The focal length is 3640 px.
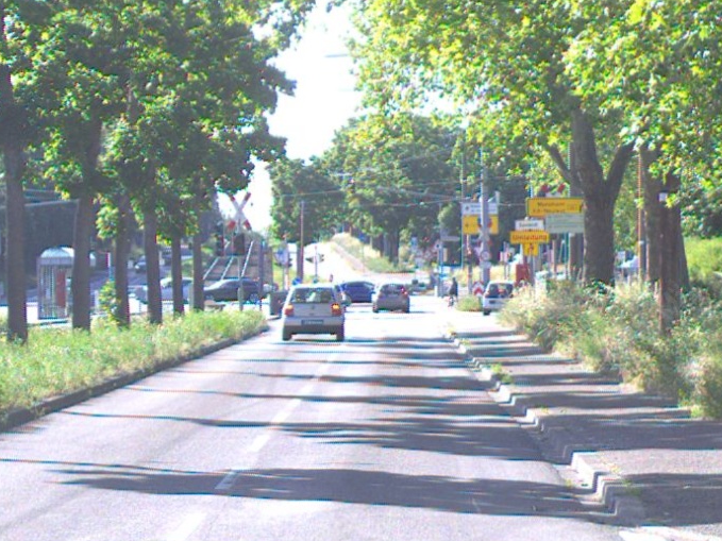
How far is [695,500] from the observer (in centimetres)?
2432

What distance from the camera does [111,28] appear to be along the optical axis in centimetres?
5469

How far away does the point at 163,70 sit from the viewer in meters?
63.3

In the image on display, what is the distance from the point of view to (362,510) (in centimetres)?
2376

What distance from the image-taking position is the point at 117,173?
209ft

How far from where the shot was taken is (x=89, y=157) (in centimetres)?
6385

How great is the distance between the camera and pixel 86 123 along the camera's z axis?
62.5 meters

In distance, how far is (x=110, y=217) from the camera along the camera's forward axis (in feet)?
211

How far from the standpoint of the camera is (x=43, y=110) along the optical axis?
177 feet
